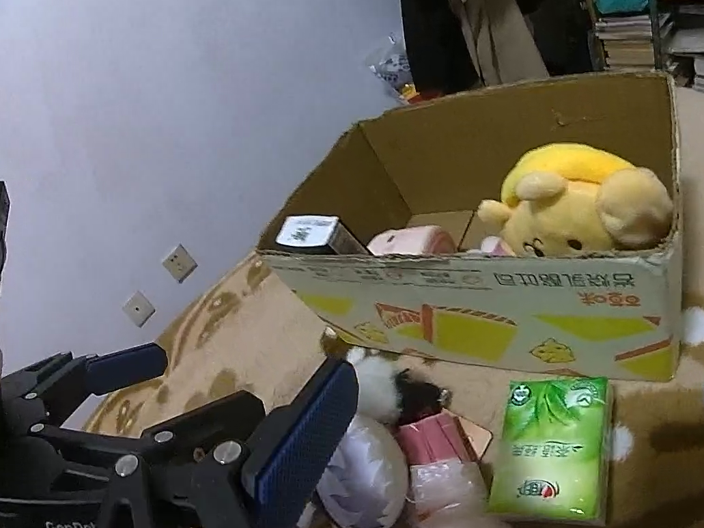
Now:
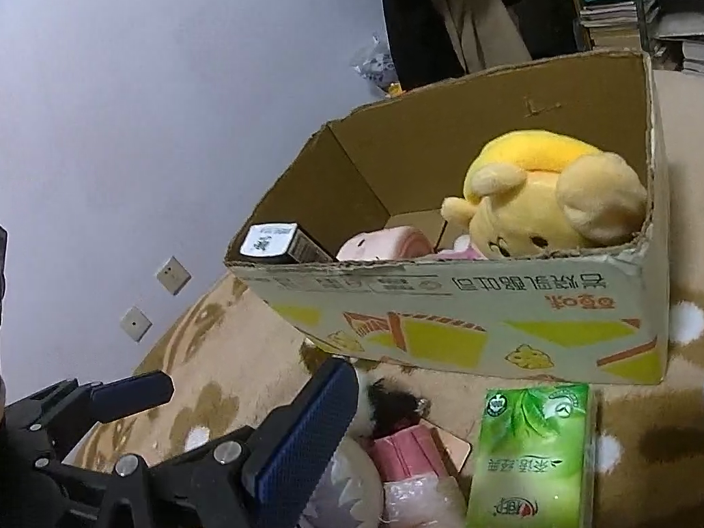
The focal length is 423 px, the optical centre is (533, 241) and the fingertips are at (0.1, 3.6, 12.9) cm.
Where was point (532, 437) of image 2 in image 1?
[554, 425]
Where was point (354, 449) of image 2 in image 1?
[383, 433]
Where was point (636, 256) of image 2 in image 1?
[664, 259]
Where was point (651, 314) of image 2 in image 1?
[670, 314]
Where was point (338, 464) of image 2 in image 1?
[370, 445]
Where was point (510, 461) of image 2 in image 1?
[533, 446]
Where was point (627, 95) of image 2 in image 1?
[652, 114]
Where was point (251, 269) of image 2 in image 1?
[286, 258]
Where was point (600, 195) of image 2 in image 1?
[634, 205]
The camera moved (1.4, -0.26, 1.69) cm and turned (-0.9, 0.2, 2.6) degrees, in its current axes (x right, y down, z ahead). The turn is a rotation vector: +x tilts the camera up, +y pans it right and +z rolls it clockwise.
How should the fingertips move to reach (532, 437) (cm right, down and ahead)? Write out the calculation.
In image 1: (554, 425)
Lens distortion: too large to triangulate
Estimated depth ≈ 17.3 cm
Right of the camera ≈ 0.0 cm
Down from the camera ≈ 8.7 cm
Offset = (right, down, depth) - fingertips = (0.0, 8.7, 17.3) - (0.1, 3.6, 12.9) = (-0.1, 5.1, 4.4) cm
Between the fingers? no
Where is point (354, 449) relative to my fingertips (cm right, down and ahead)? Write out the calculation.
In image 1: (383, 433)
Lens distortion: too large to triangulate
Estimated depth ≈ 16.6 cm
Right of the camera ≈ -8.3 cm
Down from the camera ≈ 9.7 cm
Offset = (right, down, depth) - fingertips = (-8.3, 9.7, 16.6) - (0.1, 3.6, 12.9) = (-8.4, 6.1, 3.7) cm
Between the fingers? no
